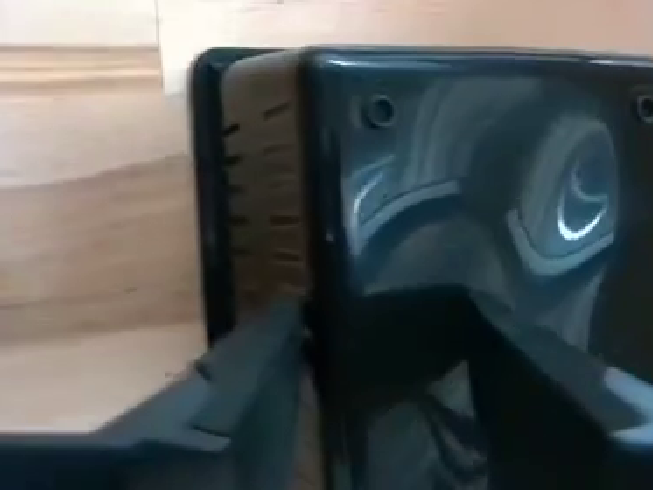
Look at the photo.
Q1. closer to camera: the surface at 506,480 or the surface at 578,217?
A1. The surface at 506,480

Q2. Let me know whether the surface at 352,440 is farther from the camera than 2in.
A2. Yep

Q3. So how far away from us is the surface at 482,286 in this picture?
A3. 4.0in

